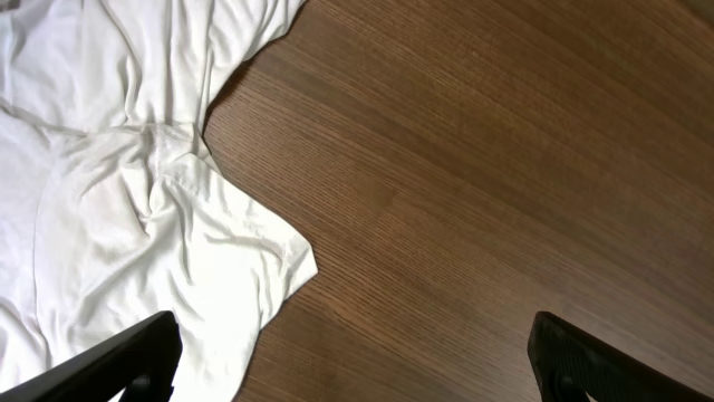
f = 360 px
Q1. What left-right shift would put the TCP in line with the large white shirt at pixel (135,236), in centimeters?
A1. 13 left

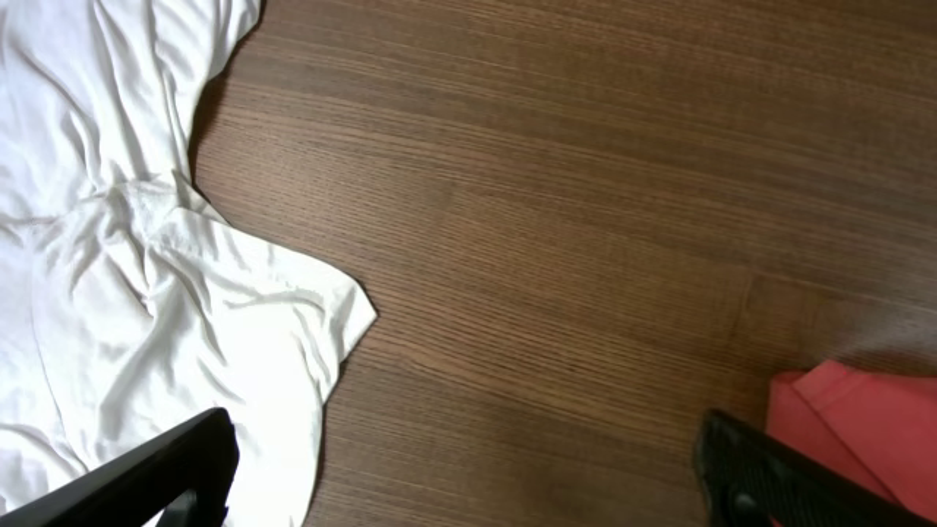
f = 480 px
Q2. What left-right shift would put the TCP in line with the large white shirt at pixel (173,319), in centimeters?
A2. 15 left

